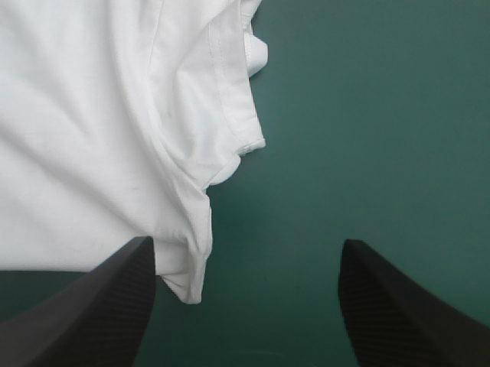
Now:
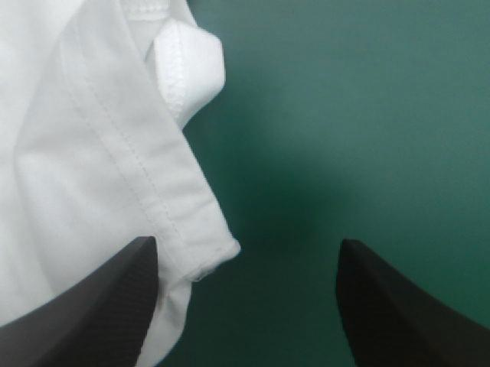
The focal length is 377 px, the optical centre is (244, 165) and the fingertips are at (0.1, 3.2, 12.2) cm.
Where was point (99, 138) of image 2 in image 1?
[214, 69]
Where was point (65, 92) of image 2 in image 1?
[207, 44]
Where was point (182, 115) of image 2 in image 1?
[248, 71]
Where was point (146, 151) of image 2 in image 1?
[231, 81]
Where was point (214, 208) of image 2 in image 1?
[255, 120]
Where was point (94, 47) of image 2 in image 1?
[224, 27]
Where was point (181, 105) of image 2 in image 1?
[248, 65]
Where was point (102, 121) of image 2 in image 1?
[218, 61]
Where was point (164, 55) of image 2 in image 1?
[245, 42]
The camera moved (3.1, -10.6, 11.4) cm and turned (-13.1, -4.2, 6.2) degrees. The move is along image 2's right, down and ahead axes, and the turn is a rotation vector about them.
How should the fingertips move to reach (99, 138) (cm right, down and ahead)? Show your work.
In image 1: (214, 69)
Lens distortion: small
Corrected for the turn = (214, 69) rotated by (13.1, 4.2, -6.2) degrees = (224, -27)
Parallax in y = -27 - 138 = -165 px
Pixels from centre = -27 - 165 = -192 px
Depth = (focal length · move down - pixels from centre · move ahead) / parallax = (377 · (-10.6) - (-192) · 11.4) / (-165) = (-3996.2 - (-2188.8)) / (-165) = -1807.4 / (-165) = 11.0 cm
Right of the camera = (x - centre x) · depth / focal length = (99 - 244) · 11.0 / 377 = -4.2 cm
Down from the camera = (y - centre y) · depth / focal length = (138 - 165) · 11.0 / 377 = -0.8 cm
Offset = (right, down, depth) - fingertips = (-4.2, -0.8, 11.0) - (0.1, 3.2, 12.2) = (-4.3, -4.0, -1.2) cm
Would closing now pinch that exact spot? no
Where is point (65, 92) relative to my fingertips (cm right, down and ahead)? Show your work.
In image 1: (207, 44)
Lens distortion: small
Corrected for the turn = (207, 44) rotated by (13.1, 4.2, -6.2) degrees = (213, -55)
Parallax in x = 213 - 65 = 148 px
Pixels from centre = 213 - 244 = -31 px
Depth = (focal length · move right - pixels from centre · move ahead) / parallax = (377 · 3.1 - (-31) · 11.4) / 148 = (1168.7 - (-353.4)) / 148 = 1522.1 / 148 = 10.3 cm
Right of the camera = (x - centre x) · depth / focal length = (65 - 244) · 10.3 / 377 = -4.9 cm
Down from the camera = (y - centre y) · depth / focal length = (92 - 165) · 10.3 / 377 = -2.0 cm
Offset = (right, down, depth) - fingertips = (-4.9, -2.0, 10.3) - (0.1, 3.2, 12.2) = (-5.0, -5.2, -1.9) cm
Would closing now pinch that exact spot? no
